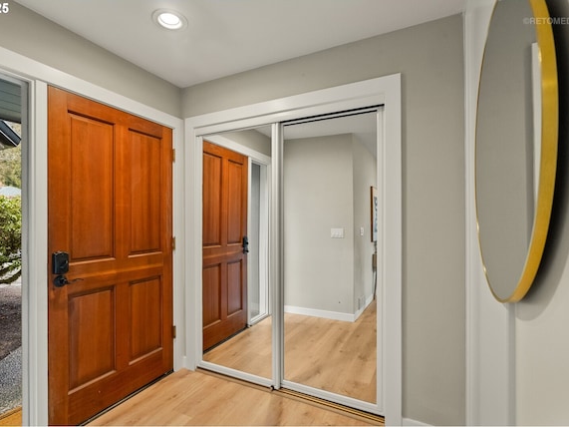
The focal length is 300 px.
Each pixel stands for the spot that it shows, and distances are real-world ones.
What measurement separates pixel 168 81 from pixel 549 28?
2.54m

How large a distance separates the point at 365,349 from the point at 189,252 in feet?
5.19

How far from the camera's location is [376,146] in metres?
2.00

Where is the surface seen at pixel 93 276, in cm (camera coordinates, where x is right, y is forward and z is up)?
(-124, 194, -41)

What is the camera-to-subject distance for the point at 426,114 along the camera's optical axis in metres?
1.79

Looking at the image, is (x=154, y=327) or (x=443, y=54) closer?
(x=443, y=54)

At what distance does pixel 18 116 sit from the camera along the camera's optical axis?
2.76m

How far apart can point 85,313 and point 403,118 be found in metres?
2.33

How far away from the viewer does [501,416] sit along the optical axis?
1099 mm

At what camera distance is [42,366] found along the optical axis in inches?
66.1

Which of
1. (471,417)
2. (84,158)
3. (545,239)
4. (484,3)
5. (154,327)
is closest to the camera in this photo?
(545,239)

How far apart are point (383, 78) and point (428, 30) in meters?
0.35

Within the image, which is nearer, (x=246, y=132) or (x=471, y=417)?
(x=471, y=417)

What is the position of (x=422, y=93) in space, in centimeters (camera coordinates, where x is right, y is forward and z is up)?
(82, 180, 72)

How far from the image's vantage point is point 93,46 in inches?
78.1

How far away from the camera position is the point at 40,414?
1669 millimetres

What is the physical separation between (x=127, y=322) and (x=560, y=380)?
7.60 ft

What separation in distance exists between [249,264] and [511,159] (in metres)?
1.96

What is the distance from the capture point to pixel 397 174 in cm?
184

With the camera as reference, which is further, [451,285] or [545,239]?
[451,285]

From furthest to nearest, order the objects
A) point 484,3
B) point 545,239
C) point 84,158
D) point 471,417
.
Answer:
point 84,158, point 471,417, point 484,3, point 545,239

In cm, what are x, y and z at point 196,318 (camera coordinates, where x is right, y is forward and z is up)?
(-75, 259, -90)

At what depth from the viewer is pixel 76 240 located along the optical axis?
1.86 meters
